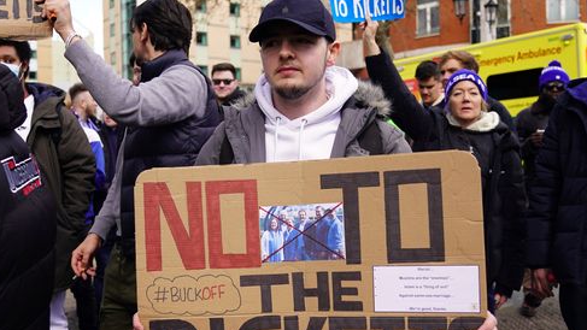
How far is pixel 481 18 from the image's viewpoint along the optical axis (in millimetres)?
25158

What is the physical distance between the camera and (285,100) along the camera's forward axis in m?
2.17

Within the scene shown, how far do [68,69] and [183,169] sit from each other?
45.7 metres

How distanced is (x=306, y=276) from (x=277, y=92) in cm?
66

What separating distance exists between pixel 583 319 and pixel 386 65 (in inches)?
59.8

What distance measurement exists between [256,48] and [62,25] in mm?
49367

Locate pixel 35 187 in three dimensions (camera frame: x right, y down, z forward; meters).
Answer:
(-0.74, 0.06, 1.76)

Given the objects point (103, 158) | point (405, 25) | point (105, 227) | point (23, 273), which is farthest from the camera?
point (405, 25)

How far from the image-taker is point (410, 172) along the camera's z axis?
1794mm

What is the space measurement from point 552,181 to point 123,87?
2067 millimetres

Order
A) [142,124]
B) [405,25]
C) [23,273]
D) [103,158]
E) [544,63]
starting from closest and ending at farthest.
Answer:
[23,273] → [142,124] → [103,158] → [544,63] → [405,25]

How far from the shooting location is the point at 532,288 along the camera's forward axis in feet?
10.4

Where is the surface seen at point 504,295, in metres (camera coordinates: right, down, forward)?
(1.22, 0.76, 3.60)

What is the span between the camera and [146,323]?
1850 mm

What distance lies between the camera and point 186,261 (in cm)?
185

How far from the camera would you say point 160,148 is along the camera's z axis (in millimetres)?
2609

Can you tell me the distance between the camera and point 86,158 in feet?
11.1

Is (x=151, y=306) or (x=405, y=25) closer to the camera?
(x=151, y=306)

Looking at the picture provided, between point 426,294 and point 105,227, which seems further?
point 105,227

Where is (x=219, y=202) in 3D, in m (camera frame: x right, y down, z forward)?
(-0.22, 0.11, 1.85)

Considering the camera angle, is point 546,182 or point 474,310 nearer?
point 474,310

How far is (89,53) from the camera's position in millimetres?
2246

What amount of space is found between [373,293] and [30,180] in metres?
1.02
